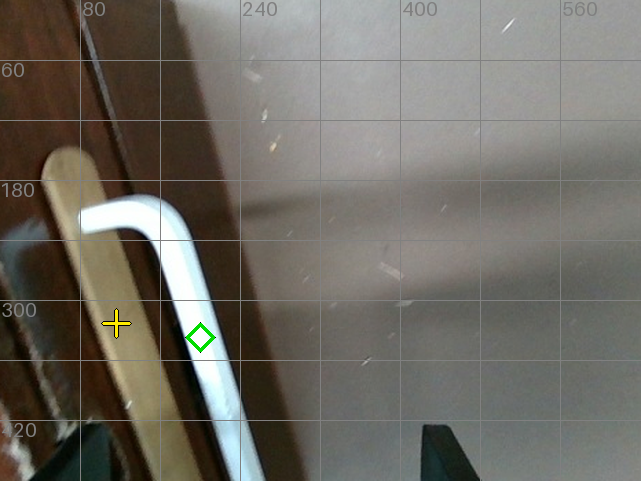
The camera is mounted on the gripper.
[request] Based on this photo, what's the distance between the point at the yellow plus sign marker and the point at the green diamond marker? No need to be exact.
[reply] About 29 millimetres, straight-line.
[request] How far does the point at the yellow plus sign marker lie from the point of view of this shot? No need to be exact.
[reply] The point at the yellow plus sign marker sits about 180 millimetres away.
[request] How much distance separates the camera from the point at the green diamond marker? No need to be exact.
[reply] Roughly 181 millimetres from the viewpoint.
